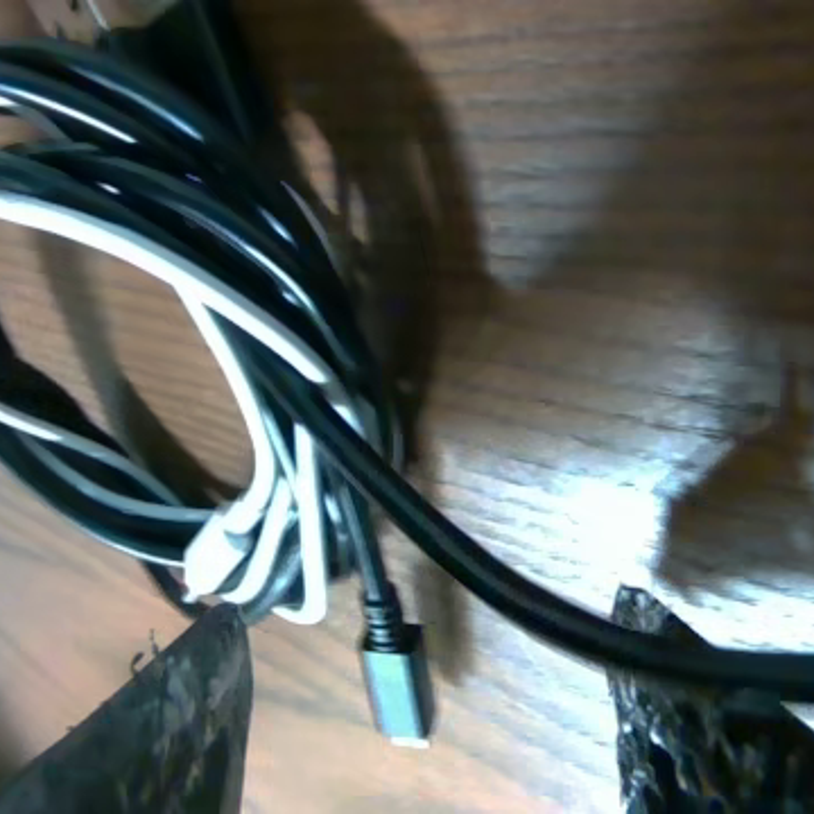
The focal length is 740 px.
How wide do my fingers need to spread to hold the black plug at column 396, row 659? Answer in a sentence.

The span of the black plug at column 396, row 659 from edge to edge is 0.5 inches.

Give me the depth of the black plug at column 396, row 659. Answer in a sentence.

In camera coordinates, the black plug at column 396, row 659 has a depth of 5.1 inches.

